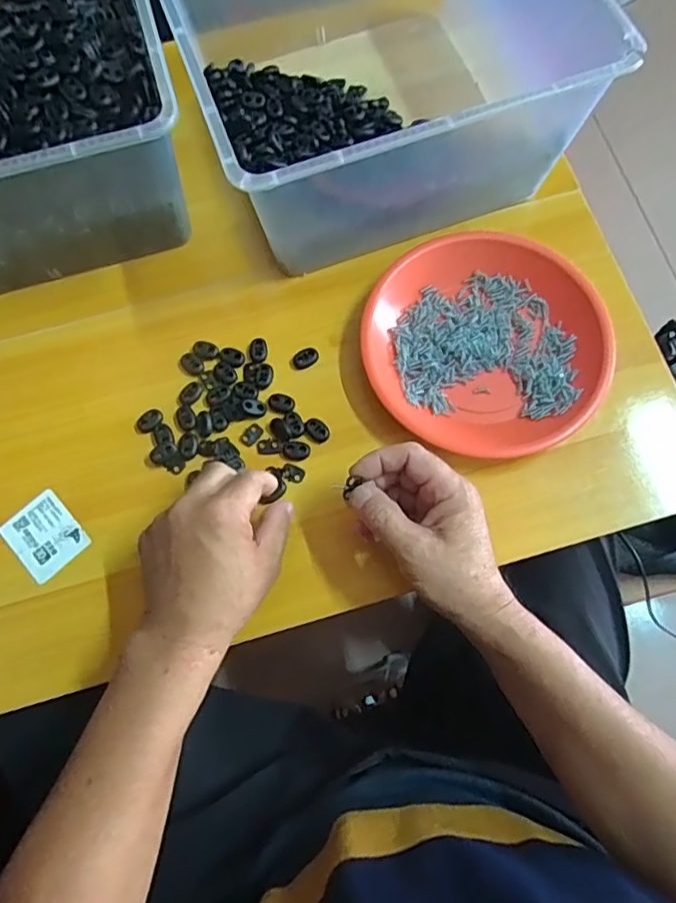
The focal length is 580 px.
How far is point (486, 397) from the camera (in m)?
0.45
